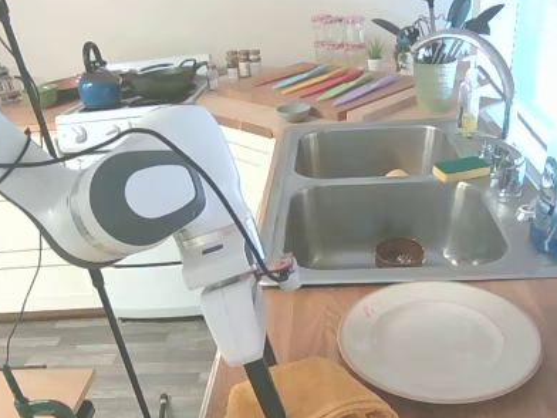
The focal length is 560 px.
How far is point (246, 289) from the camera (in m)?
0.516
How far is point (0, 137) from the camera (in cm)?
52.9
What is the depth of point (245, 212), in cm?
57.5
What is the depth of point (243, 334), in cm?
51.5
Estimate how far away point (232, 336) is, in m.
0.516
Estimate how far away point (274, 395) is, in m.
0.574
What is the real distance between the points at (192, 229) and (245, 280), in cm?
8.2
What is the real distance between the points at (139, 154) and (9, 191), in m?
0.147
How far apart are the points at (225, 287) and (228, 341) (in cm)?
5.0
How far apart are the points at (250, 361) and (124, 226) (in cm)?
18.1
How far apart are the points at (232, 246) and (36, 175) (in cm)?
21.0
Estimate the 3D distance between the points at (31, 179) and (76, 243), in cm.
8.0
